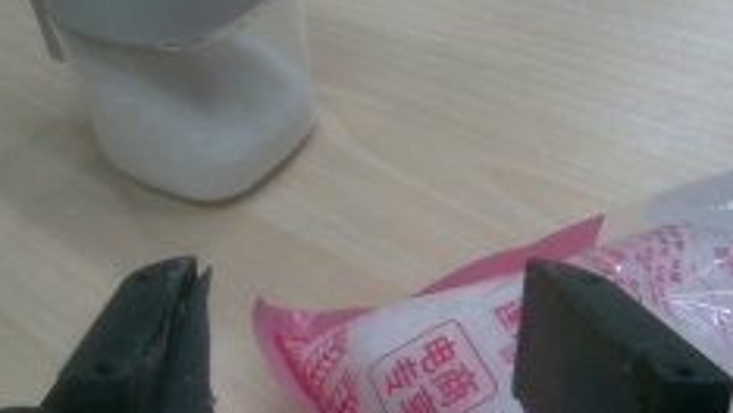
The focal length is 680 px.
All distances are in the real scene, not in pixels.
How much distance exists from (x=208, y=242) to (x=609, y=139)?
15.3cm

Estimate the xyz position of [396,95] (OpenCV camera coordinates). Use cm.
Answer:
(1.2, -4.6, 29.2)

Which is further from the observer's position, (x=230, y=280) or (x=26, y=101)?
(x=26, y=101)

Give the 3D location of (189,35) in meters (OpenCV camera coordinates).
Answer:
(-0.052, -0.050, 0.200)

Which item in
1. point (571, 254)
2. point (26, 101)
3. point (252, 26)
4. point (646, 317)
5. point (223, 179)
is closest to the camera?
point (646, 317)

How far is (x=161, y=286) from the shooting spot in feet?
0.28

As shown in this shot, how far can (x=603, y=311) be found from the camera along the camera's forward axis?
84 mm

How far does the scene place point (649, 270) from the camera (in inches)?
6.42

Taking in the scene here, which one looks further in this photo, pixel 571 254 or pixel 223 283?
pixel 223 283

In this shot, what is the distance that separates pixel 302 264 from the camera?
0.22 metres

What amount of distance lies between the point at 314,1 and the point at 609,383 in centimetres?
30.7

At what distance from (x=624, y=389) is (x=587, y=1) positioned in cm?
30.1

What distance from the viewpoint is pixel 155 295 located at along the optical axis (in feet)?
0.27

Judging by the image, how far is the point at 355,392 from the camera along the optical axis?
0.16 metres

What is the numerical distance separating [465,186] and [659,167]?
69 mm

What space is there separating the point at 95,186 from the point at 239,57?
8.2 centimetres

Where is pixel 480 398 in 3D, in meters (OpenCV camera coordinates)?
(0.023, 0.039, 0.137)

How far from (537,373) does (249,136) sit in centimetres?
16.7

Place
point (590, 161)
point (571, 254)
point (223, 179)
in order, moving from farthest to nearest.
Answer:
point (590, 161)
point (223, 179)
point (571, 254)

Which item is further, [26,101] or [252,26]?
[26,101]

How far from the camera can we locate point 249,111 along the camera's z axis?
9.31 inches

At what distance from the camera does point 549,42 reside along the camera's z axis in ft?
1.04

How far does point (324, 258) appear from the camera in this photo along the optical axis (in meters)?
0.23
